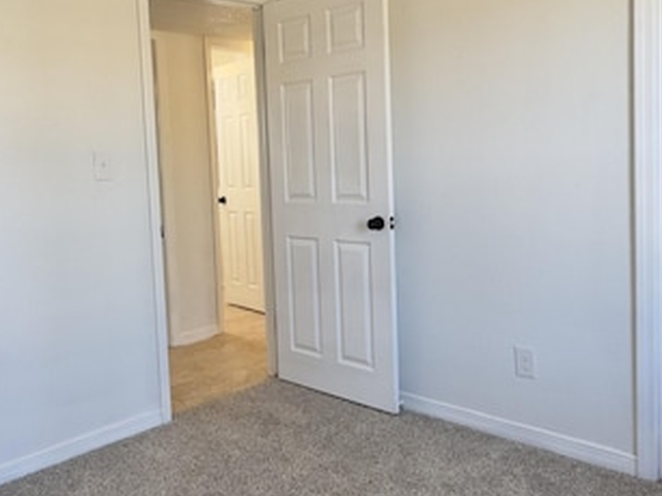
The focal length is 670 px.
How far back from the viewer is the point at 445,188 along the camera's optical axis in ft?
9.82

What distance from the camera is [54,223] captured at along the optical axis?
2.65 meters

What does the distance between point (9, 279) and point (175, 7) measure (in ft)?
6.23

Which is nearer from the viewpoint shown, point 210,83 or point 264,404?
point 264,404

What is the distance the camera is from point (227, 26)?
14.0ft

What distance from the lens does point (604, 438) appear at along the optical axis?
272 cm

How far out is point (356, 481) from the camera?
8.44 feet

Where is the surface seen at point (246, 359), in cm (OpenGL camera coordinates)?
(-53, -68, -414)

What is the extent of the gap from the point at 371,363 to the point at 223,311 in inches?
72.1

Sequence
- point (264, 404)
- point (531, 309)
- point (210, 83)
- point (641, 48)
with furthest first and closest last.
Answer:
1. point (210, 83)
2. point (264, 404)
3. point (531, 309)
4. point (641, 48)

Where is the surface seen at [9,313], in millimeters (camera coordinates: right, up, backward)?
(-1274, -263, -2535)

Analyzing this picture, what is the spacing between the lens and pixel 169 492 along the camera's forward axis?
8.15ft

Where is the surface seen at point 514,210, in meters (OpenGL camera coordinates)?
(0.72, 0.16, -2.81)

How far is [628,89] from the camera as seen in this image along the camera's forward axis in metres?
2.46

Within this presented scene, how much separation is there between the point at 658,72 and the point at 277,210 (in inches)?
72.5

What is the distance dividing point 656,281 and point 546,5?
1.08 metres

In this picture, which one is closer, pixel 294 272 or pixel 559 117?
pixel 559 117

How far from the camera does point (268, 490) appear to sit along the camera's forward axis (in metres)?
2.51

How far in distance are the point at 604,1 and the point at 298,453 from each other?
2073 mm

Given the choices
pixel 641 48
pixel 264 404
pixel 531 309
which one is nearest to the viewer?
pixel 641 48

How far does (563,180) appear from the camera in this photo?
2.67 m

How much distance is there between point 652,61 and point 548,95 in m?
0.36

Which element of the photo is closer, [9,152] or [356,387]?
[9,152]
